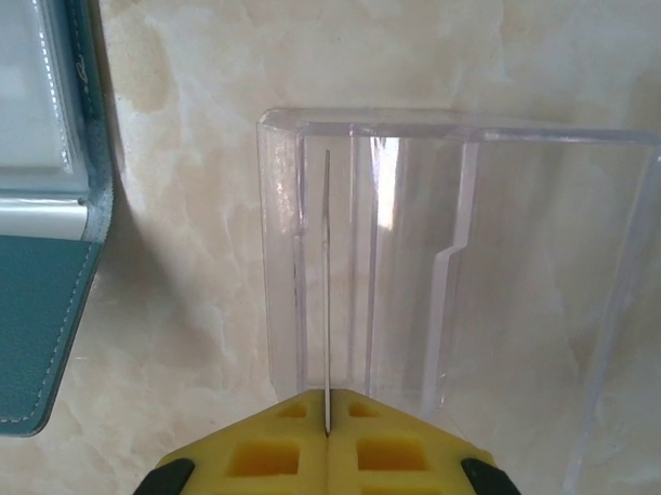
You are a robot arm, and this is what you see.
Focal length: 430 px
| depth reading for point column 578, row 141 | 13.5 cm |
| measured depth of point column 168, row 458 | 6.4 cm |
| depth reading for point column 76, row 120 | 12.9 cm |
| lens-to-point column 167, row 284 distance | 15.6 cm |
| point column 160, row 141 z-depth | 13.8 cm |
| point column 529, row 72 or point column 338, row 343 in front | point column 529, row 72 |
